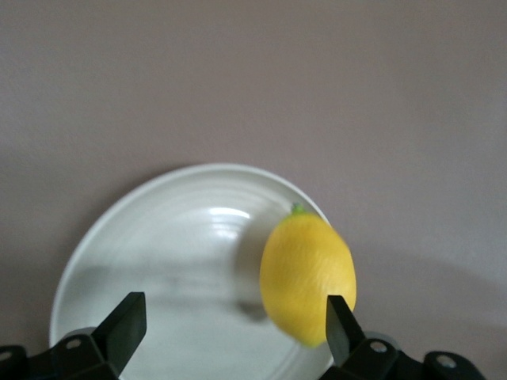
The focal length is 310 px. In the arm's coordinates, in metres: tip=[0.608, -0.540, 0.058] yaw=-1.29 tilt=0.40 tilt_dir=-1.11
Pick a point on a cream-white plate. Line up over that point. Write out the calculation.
Cream-white plate: pixel (182, 241)
Going straight down, the gripper lands at: (218, 288)
Gap right in the picture ≈ -0.023 m
Gap up in the picture ≈ 0.034 m
Picture right, in the arm's axes = (cos(yaw), sin(yaw)) = (cos(-1.29), sin(-1.29)) = (0.277, -0.961)
Picture up, in the arm's axes = (-sin(yaw), cos(yaw)) = (0.961, 0.277)
Move = gap right · picture right + gap up · picture up = -0.023 · (0.277, -0.961) + 0.034 · (0.961, 0.277) = (0.026, 0.032) m
Target = tip + move = (0.608, -0.540) + (0.026, 0.032) = (0.634, -0.508) m
Distance to move = √(0.026² + 0.032²) = 0.041 m
Lined up already (within 0.02 m)? 0.041 ≥ 0.02, so no
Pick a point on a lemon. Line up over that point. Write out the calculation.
Lemon: pixel (306, 265)
Going straight down, the gripper lands at: (218, 288)
Gap right in the picture ≈ 0.046 m
Gap up in the picture ≈ 0.018 m
Picture right, in the arm's axes = (cos(yaw), sin(yaw)) = (cos(-1.29), sin(-1.29)) = (0.277, -0.961)
Picture up, in the arm's axes = (-sin(yaw), cos(yaw)) = (0.961, 0.277)
Move = gap right · picture right + gap up · picture up = 0.046 · (0.277, -0.961) + 0.018 · (0.961, 0.277) = (0.030, -0.039) m
Target = tip + move = (0.608, -0.540) + (0.030, -0.039) = (0.638, -0.579) m
Distance to move = √(0.030² + (-0.039)²) = 0.049 m
Lined up already (within 0.02 m)? 0.049 ≥ 0.02, so no
